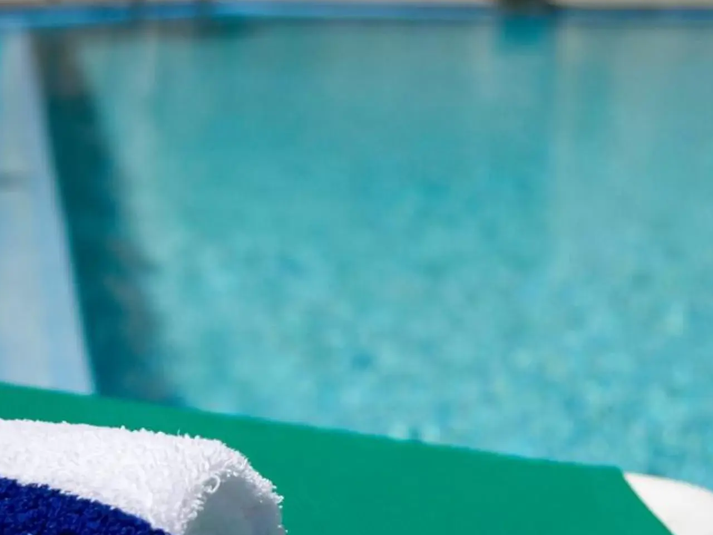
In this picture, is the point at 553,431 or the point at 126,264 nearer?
the point at 553,431

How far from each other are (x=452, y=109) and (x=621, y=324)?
3.26m

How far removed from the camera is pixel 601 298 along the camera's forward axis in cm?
410

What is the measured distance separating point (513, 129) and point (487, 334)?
2.91 metres

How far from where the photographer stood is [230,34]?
918 centimetres

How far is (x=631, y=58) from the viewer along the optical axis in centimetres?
874

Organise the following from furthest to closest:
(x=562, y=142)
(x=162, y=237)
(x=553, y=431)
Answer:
(x=562, y=142), (x=162, y=237), (x=553, y=431)

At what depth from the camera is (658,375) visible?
11.4ft

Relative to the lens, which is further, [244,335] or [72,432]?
[244,335]

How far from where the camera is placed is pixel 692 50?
9.14 metres

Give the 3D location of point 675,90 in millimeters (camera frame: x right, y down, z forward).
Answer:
(1713, -949, 7668)

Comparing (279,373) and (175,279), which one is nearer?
(279,373)

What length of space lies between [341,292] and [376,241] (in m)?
0.60

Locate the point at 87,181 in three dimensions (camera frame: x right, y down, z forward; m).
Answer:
(-1.01, -0.32, 5.41)

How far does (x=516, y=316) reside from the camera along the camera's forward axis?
3.92 metres

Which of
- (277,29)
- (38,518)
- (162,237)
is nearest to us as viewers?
(38,518)

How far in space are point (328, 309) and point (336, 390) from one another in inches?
25.0

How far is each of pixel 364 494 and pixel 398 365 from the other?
2.34 m

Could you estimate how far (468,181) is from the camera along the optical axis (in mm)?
5499

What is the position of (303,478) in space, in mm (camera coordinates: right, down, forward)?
(-47, 185, 1234)

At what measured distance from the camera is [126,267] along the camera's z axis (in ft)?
14.3

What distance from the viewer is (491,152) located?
6.03 metres

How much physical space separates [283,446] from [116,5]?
8.38m
